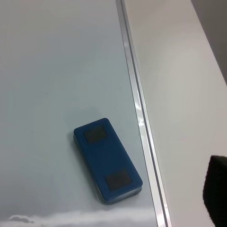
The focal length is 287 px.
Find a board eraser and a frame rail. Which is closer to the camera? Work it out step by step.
Board eraser: pixel (108, 160), depth ≈ 38.1 cm
Frame rail: pixel (137, 109), depth ≈ 46.6 cm
Compare the depths: 38.1 < 46.6
Answer: board eraser
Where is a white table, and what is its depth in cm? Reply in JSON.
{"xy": [184, 94], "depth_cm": 48.3}
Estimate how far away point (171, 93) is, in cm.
48.5
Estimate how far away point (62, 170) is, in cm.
40.3
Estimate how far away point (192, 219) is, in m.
0.37
